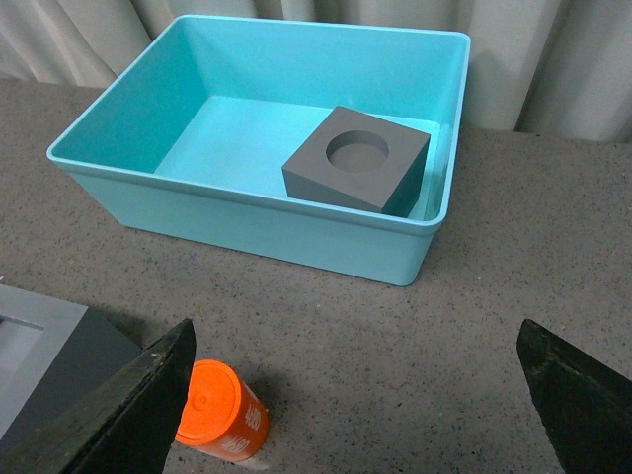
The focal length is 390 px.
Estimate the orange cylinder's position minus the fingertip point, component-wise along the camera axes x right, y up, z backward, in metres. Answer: (-0.057, -0.072, -0.107)
